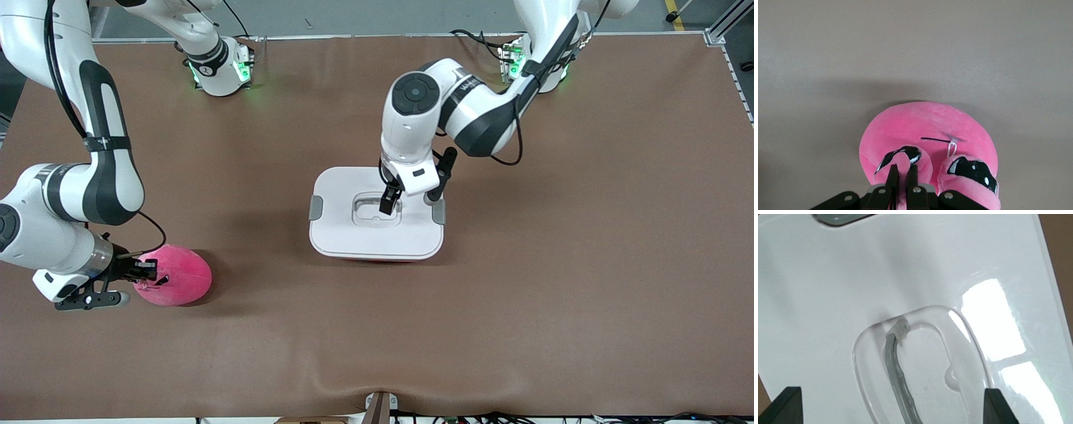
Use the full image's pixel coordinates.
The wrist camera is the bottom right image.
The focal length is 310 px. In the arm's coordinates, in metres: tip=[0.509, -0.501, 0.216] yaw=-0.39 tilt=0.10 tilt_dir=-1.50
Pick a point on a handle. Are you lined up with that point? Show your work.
Handle: at (911, 407)
Where the gripper would land: (894, 358)
Gap right in the image ≈ 0.012 m
Gap up in the image ≈ -0.043 m
Image right, in the arm's axes = (cos(yaw), sin(yaw)) = (cos(-0.39), sin(-0.39)) = (0.925, -0.380)
Image up, in the arm's axes = (-sin(yaw), cos(yaw)) = (0.380, 0.925)
Move = gap right × image right + gap up × image up = 0.012 × (0.925, -0.380) + (-0.043) × (0.380, 0.925) = (-0.005, -0.044) m
Goal = tip + move = (0.509, -0.501) + (-0.005, -0.044) = (0.504, -0.545) m
Distance to move = √((-0.005)² + (-0.044)²) = 0.044 m
Lined up (within 0.02 m)? 0.044 ≥ 0.02, so no
